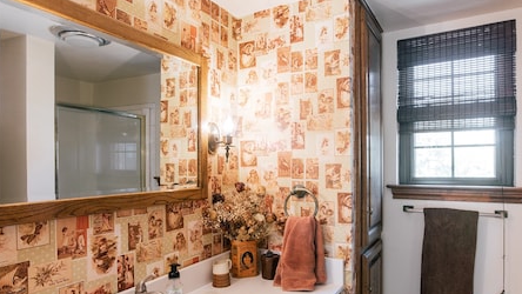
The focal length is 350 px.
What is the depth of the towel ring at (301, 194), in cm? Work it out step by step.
Edge pixels: (283, 204), (319, 204)
True size ≈ 19.1 cm
Size in the image = 319 - 283 = 36 px
Depth = focal length * true size / size in the image = 350 * 19.1 / 36 = 185.7 cm
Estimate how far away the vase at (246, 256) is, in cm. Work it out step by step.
Edge pixels: (244, 240), (244, 277)
True size ≈ 20.0 cm
Size in the image = 277 - 240 = 37 px
Depth = focal length * true size / size in the image = 350 * 20.0 / 37 = 189.2 cm
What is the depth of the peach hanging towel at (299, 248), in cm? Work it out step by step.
Edge pixels: (299, 216), (299, 291)
True size ≈ 37.3 cm
Size in the image = 291 - 216 = 75 px
Depth = focal length * true size / size in the image = 350 * 37.3 / 75 = 174.1 cm
